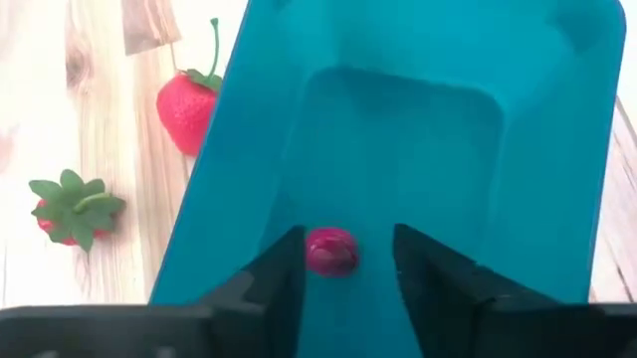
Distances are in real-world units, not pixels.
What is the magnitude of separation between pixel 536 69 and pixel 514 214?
0.06 metres

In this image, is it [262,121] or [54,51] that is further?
[54,51]

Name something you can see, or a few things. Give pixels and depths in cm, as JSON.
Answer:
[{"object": "small dark red berry", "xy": [331, 252], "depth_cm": 14.6}]

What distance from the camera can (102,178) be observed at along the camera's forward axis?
0.633ft

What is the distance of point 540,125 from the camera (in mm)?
133

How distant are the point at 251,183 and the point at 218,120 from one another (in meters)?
0.04

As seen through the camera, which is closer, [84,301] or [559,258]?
[559,258]

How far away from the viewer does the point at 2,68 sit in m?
0.22

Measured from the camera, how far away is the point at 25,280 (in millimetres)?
187

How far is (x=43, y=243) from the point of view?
19.0cm

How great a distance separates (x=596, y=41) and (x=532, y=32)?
2.3cm

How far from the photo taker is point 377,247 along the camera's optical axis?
16.2 centimetres

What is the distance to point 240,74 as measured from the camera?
0.13m

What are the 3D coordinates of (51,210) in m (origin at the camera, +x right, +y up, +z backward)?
(-0.133, -0.014, -0.158)

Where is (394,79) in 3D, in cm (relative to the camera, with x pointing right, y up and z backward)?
(4.1, 5.6, -17.7)

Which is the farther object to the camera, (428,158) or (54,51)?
(54,51)

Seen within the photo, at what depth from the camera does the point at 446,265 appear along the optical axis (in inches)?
2.91

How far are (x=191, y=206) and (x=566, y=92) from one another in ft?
0.48
